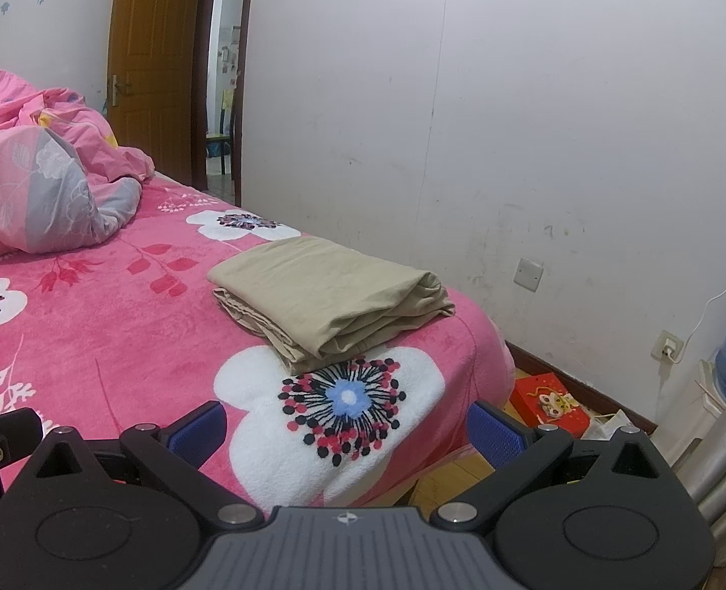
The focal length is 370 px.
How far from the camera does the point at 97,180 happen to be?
75.1 cm

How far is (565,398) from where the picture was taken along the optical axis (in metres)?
0.960

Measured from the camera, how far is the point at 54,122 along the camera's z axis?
66.5cm

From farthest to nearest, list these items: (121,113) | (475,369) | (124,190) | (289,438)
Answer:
(121,113) > (124,190) > (475,369) > (289,438)

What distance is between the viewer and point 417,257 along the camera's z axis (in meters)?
1.370

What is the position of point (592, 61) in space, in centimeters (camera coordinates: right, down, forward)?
(62.2, -63.8, 74.2)

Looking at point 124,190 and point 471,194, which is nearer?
point 124,190

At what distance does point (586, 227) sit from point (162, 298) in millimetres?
1017

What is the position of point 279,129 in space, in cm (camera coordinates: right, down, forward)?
(-40.7, -82.2, 172.0)

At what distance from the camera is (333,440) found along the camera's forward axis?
32.3cm

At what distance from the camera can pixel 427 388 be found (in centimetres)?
40.7

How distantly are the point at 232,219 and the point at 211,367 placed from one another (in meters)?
0.477

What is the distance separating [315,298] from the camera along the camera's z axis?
16.45 inches

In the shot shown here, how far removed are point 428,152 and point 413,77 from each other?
0.280m

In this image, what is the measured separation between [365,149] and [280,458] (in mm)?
1315

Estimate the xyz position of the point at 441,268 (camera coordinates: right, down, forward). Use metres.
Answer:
(0.275, -0.093, 1.306)

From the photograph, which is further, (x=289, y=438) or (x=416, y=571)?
(x=289, y=438)

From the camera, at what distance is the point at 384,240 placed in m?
1.457

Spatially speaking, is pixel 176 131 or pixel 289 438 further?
pixel 176 131

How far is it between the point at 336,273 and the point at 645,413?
3.374 feet

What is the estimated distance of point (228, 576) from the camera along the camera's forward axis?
0.037 m

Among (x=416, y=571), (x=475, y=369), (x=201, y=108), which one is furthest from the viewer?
(x=201, y=108)

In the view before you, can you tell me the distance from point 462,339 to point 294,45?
1661 millimetres
